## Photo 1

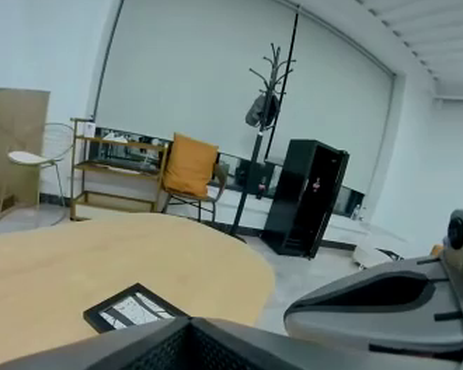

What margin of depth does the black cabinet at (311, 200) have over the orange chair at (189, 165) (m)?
0.39
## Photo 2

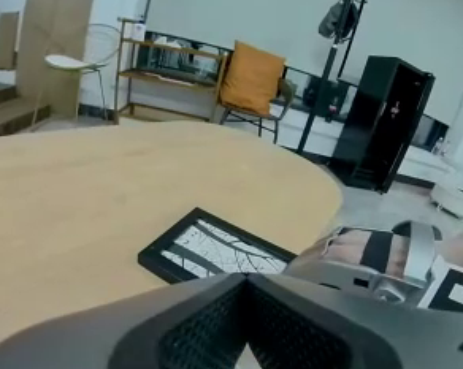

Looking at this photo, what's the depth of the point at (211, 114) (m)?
1.62
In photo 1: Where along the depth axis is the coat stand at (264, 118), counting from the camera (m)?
1.78
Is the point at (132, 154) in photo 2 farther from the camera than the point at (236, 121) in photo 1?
No
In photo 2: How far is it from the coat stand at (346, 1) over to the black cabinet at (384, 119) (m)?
0.98
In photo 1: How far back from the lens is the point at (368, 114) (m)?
2.66
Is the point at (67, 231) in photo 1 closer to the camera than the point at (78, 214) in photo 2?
No
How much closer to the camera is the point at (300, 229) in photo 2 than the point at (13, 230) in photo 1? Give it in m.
0.57
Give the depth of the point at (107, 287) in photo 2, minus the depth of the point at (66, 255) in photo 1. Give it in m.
-0.12
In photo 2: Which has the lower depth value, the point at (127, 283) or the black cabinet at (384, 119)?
point at (127, 283)
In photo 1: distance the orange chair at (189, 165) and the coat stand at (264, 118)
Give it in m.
0.74
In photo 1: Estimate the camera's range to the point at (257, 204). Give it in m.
2.21
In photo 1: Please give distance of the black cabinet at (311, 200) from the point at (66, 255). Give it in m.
2.07
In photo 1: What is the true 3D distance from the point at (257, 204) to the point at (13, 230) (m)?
2.13
